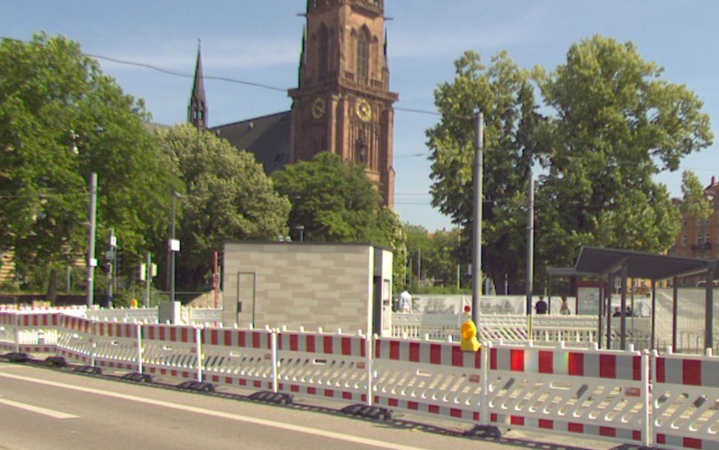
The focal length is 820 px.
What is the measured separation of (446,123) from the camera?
65768 mm

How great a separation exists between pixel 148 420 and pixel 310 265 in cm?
1011

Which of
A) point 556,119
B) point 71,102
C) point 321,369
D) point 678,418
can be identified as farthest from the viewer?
point 71,102

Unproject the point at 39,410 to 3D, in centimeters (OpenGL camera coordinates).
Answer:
(-407, -235, -1105)

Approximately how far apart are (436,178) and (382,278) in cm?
4212

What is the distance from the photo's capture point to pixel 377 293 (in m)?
21.3

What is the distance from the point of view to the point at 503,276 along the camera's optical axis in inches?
2597

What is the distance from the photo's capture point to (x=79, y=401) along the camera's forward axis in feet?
40.7

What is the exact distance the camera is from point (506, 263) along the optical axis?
62.9 metres

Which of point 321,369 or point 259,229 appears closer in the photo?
point 321,369

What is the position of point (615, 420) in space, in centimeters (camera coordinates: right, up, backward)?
(339, -251, -1041)

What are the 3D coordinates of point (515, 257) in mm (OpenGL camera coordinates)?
(11614, -2318, -59546)

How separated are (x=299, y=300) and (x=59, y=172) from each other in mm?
45957

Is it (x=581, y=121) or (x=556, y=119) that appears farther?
(x=556, y=119)

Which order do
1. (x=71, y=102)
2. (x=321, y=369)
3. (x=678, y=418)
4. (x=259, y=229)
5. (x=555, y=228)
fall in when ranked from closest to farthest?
(x=678, y=418), (x=321, y=369), (x=555, y=228), (x=71, y=102), (x=259, y=229)

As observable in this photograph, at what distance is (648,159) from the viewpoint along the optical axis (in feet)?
185

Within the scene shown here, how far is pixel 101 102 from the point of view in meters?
67.7

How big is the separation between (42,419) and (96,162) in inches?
2177

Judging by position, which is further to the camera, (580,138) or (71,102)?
(71,102)

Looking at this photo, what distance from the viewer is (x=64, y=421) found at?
10.0 m

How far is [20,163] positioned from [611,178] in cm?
4111

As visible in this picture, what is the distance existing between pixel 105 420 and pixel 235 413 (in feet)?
5.42

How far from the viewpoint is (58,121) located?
63.6 metres
